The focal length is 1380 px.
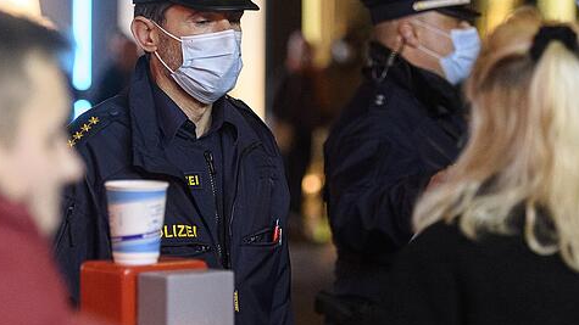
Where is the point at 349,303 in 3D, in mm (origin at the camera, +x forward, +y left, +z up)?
(4100, -177, -420)

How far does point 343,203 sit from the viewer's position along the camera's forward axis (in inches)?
159

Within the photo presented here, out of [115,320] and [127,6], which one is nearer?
[115,320]

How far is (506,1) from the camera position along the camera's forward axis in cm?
1768

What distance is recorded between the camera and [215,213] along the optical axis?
3.26 meters

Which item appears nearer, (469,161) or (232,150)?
(469,161)

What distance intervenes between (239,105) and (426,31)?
0.97 metres

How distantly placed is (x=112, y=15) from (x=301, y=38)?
178 cm

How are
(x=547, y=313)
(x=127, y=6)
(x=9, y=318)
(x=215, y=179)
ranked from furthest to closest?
(x=127, y=6)
(x=215, y=179)
(x=547, y=313)
(x=9, y=318)

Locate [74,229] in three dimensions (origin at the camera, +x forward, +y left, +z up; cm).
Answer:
(313, 49, -15)

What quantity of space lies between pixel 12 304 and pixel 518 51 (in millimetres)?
1101

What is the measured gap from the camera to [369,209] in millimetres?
3951

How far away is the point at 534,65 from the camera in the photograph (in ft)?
7.47

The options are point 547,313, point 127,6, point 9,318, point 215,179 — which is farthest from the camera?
point 127,6

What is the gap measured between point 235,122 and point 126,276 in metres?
1.20

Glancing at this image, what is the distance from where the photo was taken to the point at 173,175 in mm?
3183

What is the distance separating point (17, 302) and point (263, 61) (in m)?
10.1

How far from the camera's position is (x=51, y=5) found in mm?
10919

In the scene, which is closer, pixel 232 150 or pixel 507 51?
pixel 507 51

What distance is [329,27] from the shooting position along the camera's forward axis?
19.9 m

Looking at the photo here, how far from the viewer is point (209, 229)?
3.22 metres

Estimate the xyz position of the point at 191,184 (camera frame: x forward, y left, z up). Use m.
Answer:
(3.23, 0.23, -0.05)

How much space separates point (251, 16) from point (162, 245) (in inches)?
333
